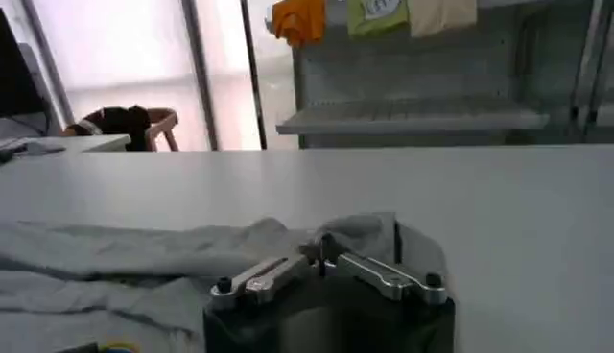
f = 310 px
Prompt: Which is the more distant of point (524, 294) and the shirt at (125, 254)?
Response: the shirt at (125, 254)

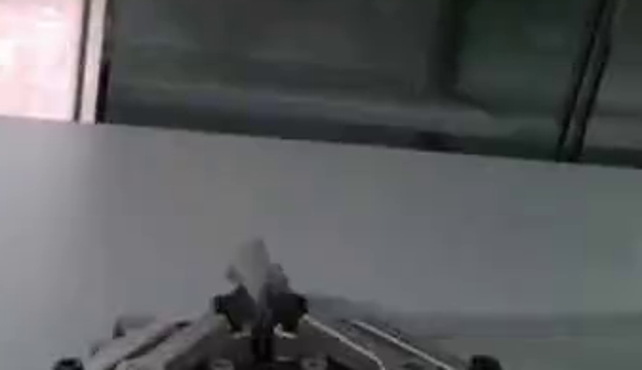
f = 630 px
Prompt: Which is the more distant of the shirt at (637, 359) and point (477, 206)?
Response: point (477, 206)

